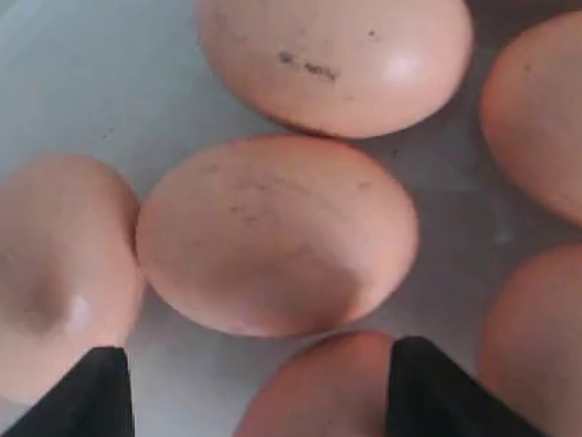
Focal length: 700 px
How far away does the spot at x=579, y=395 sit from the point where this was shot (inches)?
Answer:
4.8 inches
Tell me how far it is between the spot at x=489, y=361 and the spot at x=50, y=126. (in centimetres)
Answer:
13.1 centimetres
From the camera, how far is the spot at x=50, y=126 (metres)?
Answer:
0.193 metres
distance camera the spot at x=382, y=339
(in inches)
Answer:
5.5 inches
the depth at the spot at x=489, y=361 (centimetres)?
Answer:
13.3 centimetres
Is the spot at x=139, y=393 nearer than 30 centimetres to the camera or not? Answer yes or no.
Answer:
yes
